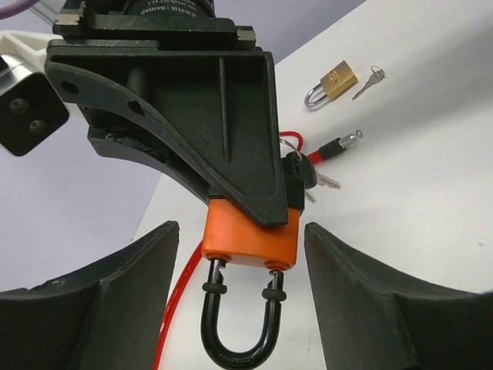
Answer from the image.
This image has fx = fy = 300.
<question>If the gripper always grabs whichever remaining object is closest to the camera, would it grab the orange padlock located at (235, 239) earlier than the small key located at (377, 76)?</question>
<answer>yes</answer>
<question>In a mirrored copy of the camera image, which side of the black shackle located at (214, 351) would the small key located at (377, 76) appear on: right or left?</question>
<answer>left</answer>
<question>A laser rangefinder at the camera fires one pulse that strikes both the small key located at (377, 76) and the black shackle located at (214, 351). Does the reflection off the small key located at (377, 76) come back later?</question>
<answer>yes</answer>
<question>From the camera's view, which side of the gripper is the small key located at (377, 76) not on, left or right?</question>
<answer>left</answer>
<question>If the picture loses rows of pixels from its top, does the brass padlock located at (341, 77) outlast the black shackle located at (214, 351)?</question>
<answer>no</answer>
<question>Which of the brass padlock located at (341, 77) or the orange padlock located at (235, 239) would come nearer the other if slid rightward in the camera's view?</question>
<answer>the orange padlock</answer>
